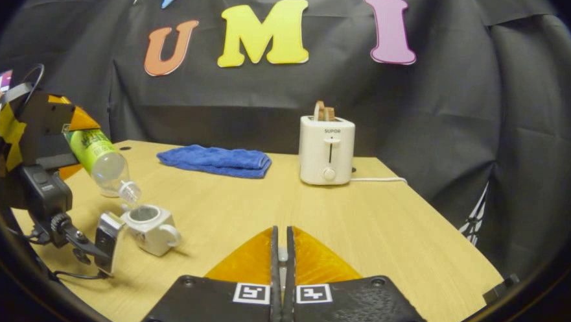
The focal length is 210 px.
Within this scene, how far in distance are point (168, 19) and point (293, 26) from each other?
26.69 inches

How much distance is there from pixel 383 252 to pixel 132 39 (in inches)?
54.64

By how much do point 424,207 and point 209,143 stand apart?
0.77 metres

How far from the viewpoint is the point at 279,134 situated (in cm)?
72.3

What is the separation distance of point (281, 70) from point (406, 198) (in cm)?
58.8

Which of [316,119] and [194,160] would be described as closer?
[316,119]

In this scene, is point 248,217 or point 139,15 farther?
point 139,15

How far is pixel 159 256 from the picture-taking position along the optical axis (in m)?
0.21

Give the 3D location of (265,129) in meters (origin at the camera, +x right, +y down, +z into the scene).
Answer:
(-0.072, -0.127, 0.726)

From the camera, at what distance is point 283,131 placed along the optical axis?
715mm

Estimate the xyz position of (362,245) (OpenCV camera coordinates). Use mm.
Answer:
(110, 142, 263)

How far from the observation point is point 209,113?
741 mm

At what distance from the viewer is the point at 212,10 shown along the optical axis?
621 mm

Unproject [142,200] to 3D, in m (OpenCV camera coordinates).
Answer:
(-0.299, 0.104, 0.350)

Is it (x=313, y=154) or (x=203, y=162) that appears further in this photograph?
(x=203, y=162)

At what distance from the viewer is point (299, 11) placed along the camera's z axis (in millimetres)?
548

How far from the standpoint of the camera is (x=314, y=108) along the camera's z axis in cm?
66.0

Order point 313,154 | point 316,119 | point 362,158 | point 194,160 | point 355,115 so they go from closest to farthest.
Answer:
1. point 313,154
2. point 316,119
3. point 194,160
4. point 355,115
5. point 362,158

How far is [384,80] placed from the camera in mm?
559

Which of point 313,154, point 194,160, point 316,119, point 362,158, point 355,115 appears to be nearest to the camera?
point 313,154

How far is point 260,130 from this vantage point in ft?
2.40

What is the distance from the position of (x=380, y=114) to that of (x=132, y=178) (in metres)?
0.79

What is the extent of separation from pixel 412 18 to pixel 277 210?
77.8cm
